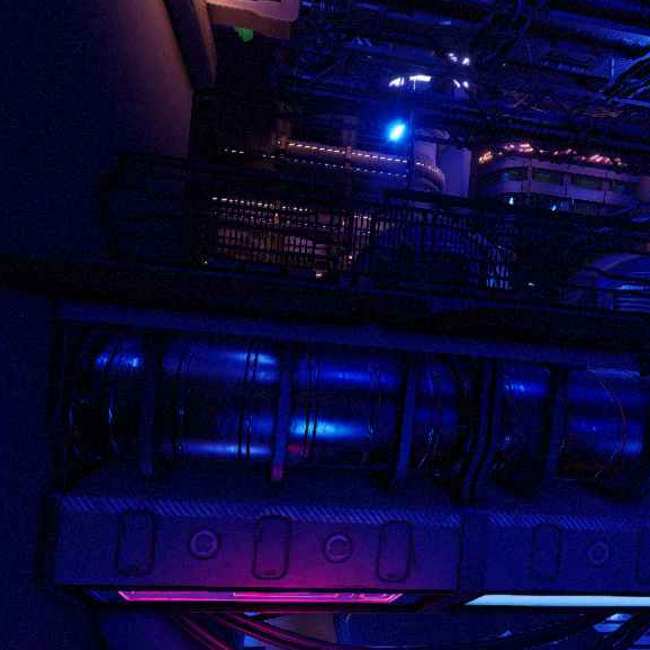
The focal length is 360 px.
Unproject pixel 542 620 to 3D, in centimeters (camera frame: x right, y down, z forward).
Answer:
(1049, 1429, 1722)

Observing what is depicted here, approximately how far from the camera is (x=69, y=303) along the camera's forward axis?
373 cm

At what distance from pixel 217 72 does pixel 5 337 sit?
16.3m

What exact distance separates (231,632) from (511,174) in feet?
163

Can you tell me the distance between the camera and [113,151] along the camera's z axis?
468 cm

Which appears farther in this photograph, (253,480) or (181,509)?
(253,480)

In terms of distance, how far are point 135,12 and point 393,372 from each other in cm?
605

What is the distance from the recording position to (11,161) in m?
2.98

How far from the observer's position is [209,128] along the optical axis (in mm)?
19363

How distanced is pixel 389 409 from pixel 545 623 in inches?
813

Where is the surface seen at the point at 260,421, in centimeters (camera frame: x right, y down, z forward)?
(-78, 117, 427)

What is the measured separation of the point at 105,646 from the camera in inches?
217

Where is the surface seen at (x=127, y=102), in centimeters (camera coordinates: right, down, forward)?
(-273, -305, 499)

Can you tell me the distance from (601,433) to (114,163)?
292 inches

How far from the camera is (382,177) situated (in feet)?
93.1

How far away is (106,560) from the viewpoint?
12.7 ft

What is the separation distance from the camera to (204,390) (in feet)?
13.8

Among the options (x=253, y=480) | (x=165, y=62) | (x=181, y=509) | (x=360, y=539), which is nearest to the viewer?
(x=181, y=509)

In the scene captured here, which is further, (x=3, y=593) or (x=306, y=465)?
(x=306, y=465)

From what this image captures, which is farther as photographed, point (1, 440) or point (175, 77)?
point (175, 77)

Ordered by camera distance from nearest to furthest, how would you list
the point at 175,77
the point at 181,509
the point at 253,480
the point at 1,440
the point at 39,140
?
the point at 1,440 < the point at 39,140 < the point at 181,509 < the point at 253,480 < the point at 175,77

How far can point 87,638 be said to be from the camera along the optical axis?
4994 millimetres

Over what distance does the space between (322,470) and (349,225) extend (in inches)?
139
